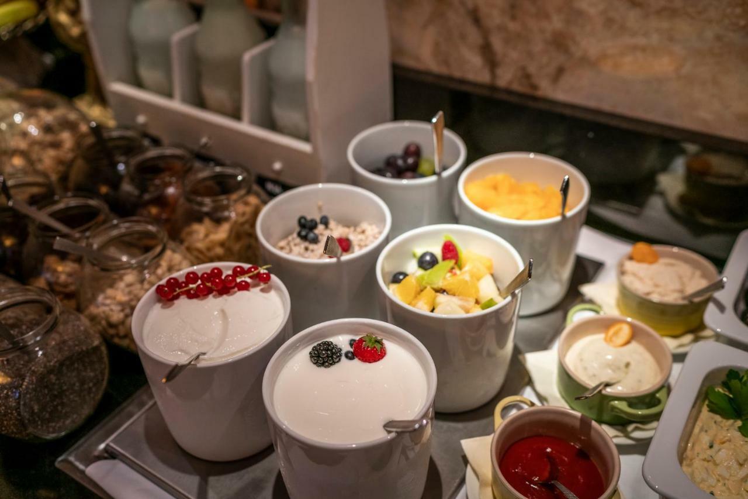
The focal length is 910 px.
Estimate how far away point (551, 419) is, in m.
0.717
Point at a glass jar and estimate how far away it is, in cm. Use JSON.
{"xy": [125, 276], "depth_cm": 82.6}
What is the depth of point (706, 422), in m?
0.724
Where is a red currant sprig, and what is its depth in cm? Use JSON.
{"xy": [213, 282], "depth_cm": 76.3}
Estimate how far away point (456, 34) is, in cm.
100.9
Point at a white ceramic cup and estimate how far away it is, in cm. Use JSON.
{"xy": [213, 386], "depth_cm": 70.0}
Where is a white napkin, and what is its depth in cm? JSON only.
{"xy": [612, 309], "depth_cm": 86.9}
